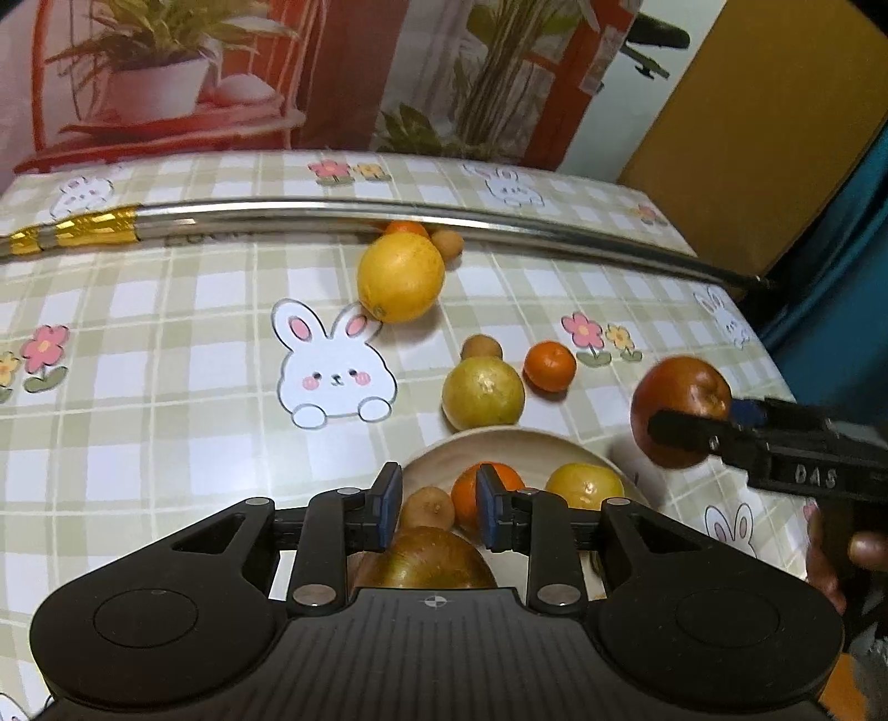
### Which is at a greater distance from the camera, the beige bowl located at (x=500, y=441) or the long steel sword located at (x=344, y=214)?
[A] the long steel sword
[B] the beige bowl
[A]

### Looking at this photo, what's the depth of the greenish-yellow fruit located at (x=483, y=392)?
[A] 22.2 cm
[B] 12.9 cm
[A]

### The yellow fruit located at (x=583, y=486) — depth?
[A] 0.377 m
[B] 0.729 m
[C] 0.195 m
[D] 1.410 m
[C]

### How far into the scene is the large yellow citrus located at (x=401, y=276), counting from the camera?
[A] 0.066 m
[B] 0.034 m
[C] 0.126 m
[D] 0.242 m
[D]

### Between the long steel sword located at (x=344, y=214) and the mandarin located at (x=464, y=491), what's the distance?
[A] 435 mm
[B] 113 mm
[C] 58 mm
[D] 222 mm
[D]

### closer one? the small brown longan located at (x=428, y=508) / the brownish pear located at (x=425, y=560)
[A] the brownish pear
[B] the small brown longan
[A]

